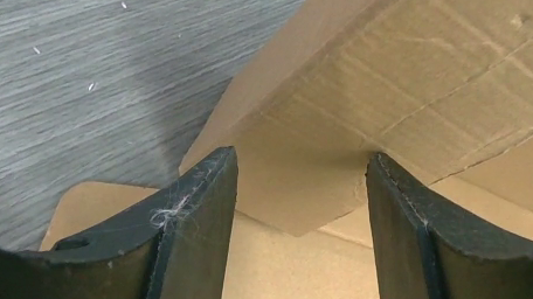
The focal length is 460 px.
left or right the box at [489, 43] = right
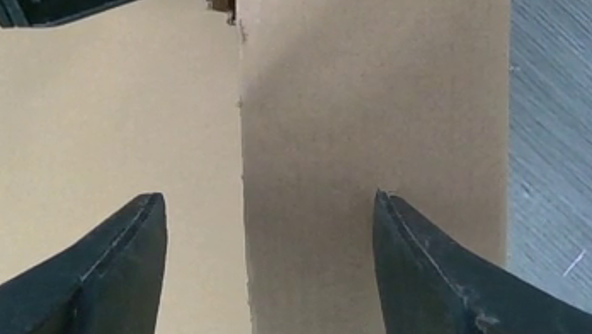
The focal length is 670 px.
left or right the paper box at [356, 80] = right
